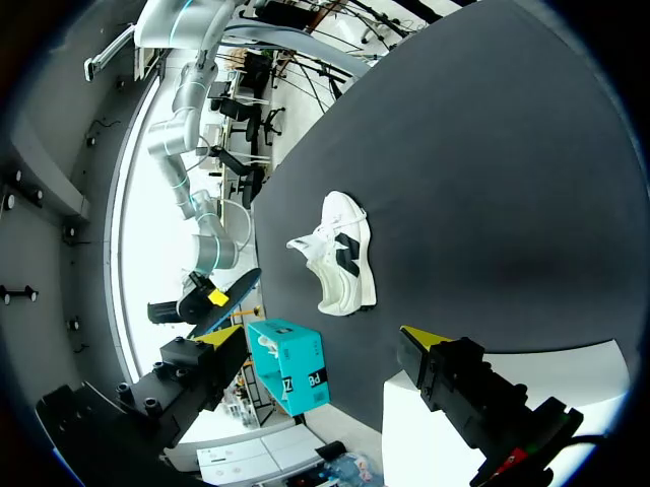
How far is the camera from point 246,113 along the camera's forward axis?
2.557 meters

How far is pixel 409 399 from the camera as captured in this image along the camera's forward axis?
21.9 centimetres

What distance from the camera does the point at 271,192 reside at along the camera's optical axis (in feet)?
3.223

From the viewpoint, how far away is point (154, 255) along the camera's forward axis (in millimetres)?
2584

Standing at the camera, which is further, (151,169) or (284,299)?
(151,169)

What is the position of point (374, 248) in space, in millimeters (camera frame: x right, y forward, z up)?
(114, 465, 2)

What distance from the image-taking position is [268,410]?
297.0 cm

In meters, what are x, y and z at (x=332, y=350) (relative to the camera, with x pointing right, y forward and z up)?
(0.031, 0.616, -0.317)

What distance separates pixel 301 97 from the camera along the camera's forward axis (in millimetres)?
2267

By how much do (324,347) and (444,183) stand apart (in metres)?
0.587

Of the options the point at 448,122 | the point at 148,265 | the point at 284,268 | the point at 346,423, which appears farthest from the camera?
the point at 148,265

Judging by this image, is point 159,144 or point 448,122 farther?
point 159,144

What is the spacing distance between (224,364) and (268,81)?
199.91 inches

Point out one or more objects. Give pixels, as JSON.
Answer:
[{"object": "white box", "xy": [398, 427]}]

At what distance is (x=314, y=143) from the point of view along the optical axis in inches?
25.61

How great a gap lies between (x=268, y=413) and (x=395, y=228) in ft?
12.877

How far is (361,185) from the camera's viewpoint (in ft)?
1.602

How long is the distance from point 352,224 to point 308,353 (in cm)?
43.7
